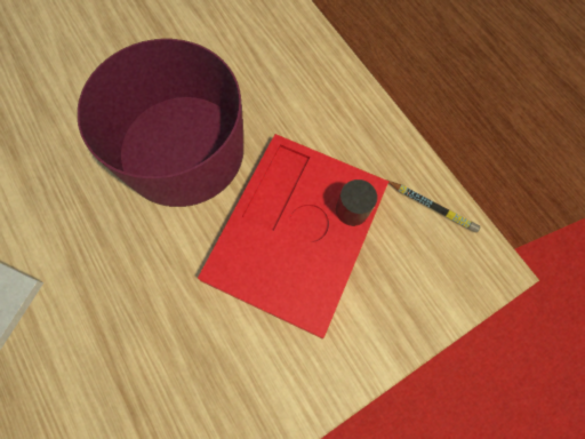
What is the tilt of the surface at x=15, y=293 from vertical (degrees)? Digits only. 90
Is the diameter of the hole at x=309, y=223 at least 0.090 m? no
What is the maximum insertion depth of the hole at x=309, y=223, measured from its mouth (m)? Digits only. 0.005
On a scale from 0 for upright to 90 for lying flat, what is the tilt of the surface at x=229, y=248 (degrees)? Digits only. 90
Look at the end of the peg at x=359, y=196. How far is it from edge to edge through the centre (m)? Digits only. 0.037
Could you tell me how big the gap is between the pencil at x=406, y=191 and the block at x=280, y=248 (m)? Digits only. 0.006
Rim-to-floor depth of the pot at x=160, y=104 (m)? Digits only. 0.091
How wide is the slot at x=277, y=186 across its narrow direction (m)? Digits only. 0.038
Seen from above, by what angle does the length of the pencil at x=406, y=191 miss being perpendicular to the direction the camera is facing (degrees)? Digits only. 31
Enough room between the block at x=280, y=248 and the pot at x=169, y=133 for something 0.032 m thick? no
